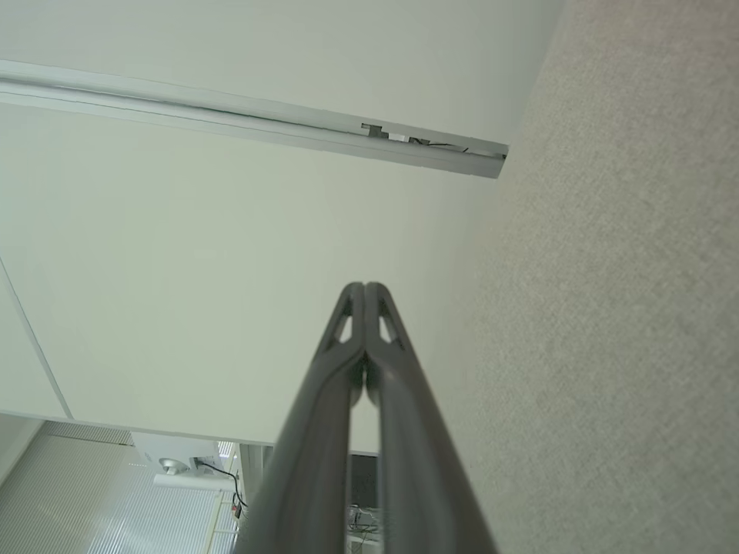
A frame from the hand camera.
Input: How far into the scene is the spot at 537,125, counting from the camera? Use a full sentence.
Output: The z-distance from the camera to the spot at 537,125 is 12.4 in.
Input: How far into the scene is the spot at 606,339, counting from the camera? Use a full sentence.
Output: The z-distance from the camera to the spot at 606,339 is 7.7 in.
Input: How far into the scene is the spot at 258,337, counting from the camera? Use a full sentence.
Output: The z-distance from the camera to the spot at 258,337 is 37.3 in.
